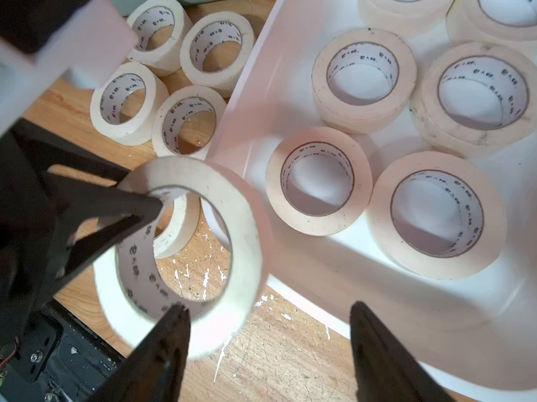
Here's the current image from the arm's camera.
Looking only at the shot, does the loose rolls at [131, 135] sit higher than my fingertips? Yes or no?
Yes.
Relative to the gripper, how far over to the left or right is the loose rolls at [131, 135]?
17.4 centimetres to the left.
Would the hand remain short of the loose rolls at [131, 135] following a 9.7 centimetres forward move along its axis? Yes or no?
Yes.
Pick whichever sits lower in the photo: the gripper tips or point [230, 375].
Point [230, 375].
